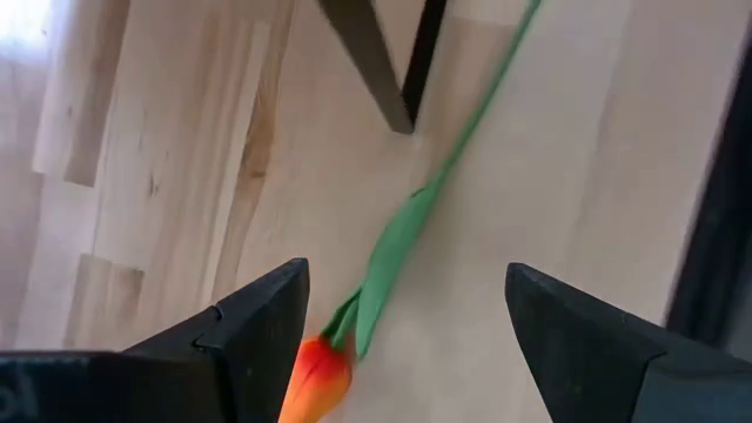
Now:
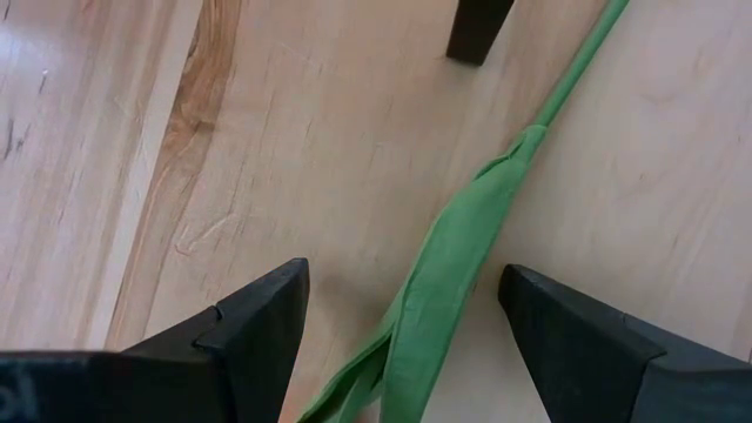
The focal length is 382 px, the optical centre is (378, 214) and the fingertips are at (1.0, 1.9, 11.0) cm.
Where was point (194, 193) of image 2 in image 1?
[255, 213]
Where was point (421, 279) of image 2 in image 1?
[371, 272]
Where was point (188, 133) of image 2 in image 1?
[249, 178]
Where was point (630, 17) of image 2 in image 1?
[496, 101]
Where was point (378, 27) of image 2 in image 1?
[353, 114]
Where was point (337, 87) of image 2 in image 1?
[332, 150]
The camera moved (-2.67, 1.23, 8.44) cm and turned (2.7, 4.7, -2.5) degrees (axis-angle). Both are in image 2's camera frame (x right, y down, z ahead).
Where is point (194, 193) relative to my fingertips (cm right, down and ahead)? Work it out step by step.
In image 1: (255, 213)
Lens distortion: small
With the camera's turn undone = (255, 213) rotated by (-2.7, -4.7, 2.5) degrees = (219, 225)
Parallax in y = 225 - 193 = 32 px
Pixels from centre = 225 - 214 = 11 px
Depth = (focal length * move down - pixels from centre * move ahead) / parallax = (382 * 1.23 - 11 * 8.44) / 32 = (469.86 - 92.84) / 32 = 377.02 / 32 = 11.8 cm
Right of the camera = (x - centre x) * depth / focal length = (194 - 378) * 11.8 / 382 = -5.7 cm
Down from the camera = (y - centre y) * depth / focal length = (193 - 214) * 11.8 / 382 = -0.6 cm
Offset = (right, down, depth) - fingertips = (-5.7, -0.6, 11.8) - (1.0, 1.9, 11.0) = (-6.7, -2.5, 0.8) cm
Between the fingers? no
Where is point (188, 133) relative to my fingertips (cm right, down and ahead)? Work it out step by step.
In image 1: (249, 178)
Lens distortion: small
With the camera's turn undone = (249, 178) rotated by (-2.7, -4.7, 2.5) degrees = (215, 189)
Parallax in y = 189 - 133 = 56 px
Pixels from centre = 189 - 214 = -25 px
Depth = (focal length * move down - pixels from centre * move ahead) / parallax = (382 * 1.23 - (-25) * 8.44) / 56 = (469.86 - (-211)) / 56 = 680.86 / 56 = 12.2 cm
Right of the camera = (x - centre x) * depth / focal length = (188 - 378) * 12.2 / 382 = -6.1 cm
Down from the camera = (y - centre y) * depth / focal length = (133 - 214) * 12.2 / 382 = -2.6 cm
Offset = (right, down, depth) - fingertips = (-6.1, -2.6, 12.2) - (1.0, 1.9, 11.0) = (-7.1, -4.5, 1.2) cm
Between the fingers? no
